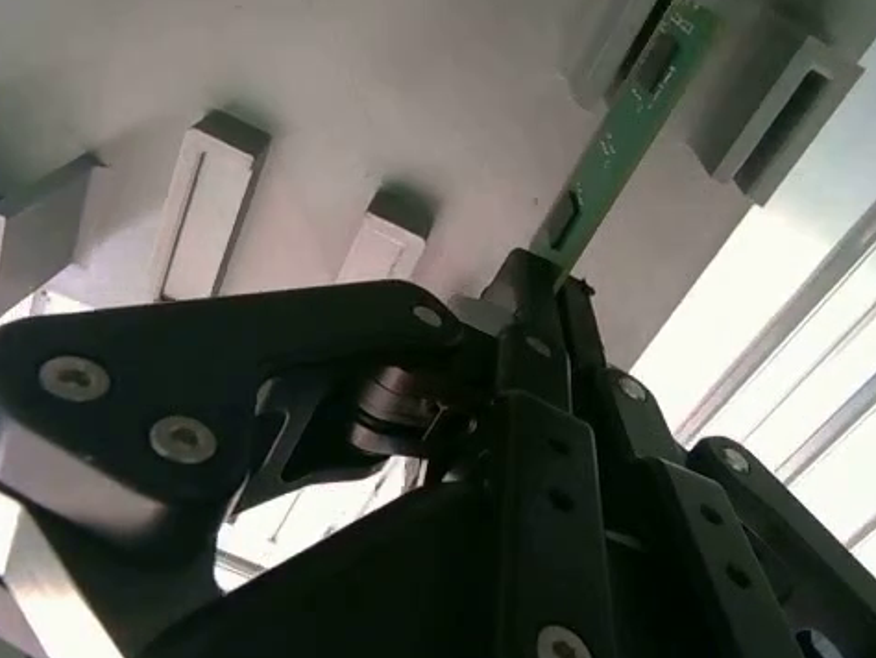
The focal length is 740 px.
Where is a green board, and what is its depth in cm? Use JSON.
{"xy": [664, 69], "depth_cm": 15.5}
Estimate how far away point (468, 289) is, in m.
0.209
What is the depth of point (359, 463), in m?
0.112
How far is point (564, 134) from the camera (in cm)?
18.4
